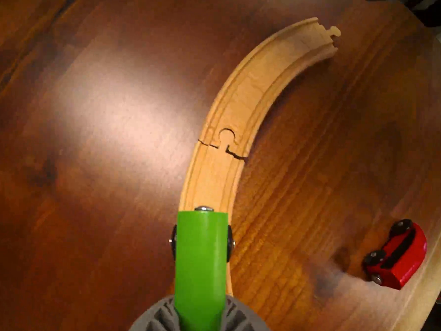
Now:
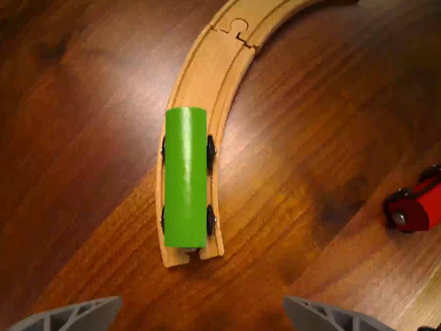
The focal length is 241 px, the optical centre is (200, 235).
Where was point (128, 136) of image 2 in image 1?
[145, 257]
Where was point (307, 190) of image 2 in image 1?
[302, 270]
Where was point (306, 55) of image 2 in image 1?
[286, 148]
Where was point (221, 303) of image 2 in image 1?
out of view
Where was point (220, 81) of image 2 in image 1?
[219, 199]
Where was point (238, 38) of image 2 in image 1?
[228, 151]
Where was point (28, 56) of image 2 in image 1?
[15, 182]
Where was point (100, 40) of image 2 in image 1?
[92, 161]
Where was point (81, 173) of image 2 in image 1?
[109, 297]
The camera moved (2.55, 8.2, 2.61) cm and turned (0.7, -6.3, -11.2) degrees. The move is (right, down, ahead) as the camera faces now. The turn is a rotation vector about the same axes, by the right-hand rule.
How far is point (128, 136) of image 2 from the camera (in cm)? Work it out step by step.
Match in image 1: (145, 257)
Lens distortion: small
Corrected for the turn = (145, 257) rotated by (-0.7, 6.3, 11.2) degrees = (169, 251)
Parallax in y = 251 - 136 = 115 px
Pixels from centre = 251 - 235 = 16 px
Depth = (focal length * move down - pixels from centre * move ahead) / parallax = (241 * 8.2 - 16 * 2.61) / 115 = (1976.2 - 41.76) / 115 = 1934.44 / 115 = 16.8 cm
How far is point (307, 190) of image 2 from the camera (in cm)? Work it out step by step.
Match in image 1: (302, 270)
Lens distortion: small
Corrected for the turn = (302, 270) rotated by (-0.7, 6.3, 11.2) degrees = (325, 298)
Parallax in y = 298 - 190 = 108 px
Pixels from centre = 298 - 235 = 63 px
Depth = (focal length * move down - pixels from centre * move ahead) / parallax = (241 * 8.2 - 63 * 2.61) / 108 = (1976.2 - 164.43) / 108 = 1811.77 / 108 = 16.8 cm
